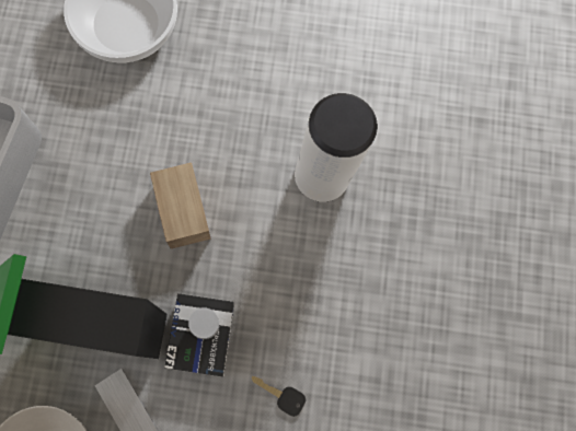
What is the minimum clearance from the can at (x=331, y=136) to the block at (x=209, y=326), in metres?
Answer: 0.12
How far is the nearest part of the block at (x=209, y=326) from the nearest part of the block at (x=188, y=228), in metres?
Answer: 0.05
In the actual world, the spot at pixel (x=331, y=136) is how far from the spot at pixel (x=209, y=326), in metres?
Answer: 0.19
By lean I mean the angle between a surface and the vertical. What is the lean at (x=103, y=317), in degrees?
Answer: 90
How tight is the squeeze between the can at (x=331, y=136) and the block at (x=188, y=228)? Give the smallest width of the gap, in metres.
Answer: 0.09
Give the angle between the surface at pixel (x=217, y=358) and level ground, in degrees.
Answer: 0
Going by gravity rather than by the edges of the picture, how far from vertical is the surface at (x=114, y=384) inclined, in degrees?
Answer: 90
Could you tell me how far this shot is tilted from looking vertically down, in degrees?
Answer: 15
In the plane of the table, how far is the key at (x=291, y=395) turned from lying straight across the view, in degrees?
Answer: 30
